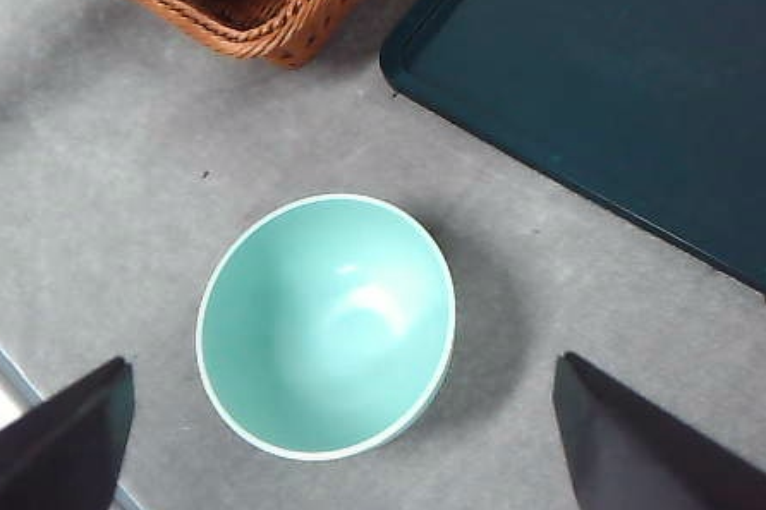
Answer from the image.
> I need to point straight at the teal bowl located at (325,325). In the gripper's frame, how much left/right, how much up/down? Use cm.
Left: 0.9 cm / down: 12.9 cm.
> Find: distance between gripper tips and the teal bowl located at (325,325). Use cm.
26.7 cm.
